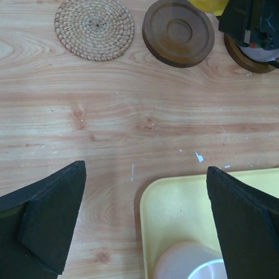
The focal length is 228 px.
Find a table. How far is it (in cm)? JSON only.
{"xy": [27, 116], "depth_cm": 27.5}
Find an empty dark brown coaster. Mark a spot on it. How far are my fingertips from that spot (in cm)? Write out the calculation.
Where the fingertips would meet: pixel (145, 169), depth ≈ 14.9 cm
Empty dark brown coaster: pixel (178, 39), depth ≈ 33.0 cm
Forward = object depth - fingertip depth = 33.0 - 14.9 = 18.1 cm
Right of the fingertips ≈ 4.7 cm
Down from the fingertips ≈ -16.7 cm
Total distance = √(forward² + right² + down²) = √(18.1² + 4.7² + (-16.7)²) = 25.1 cm
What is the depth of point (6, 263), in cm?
6.9
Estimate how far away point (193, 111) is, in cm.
32.0
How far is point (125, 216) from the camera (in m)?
0.27
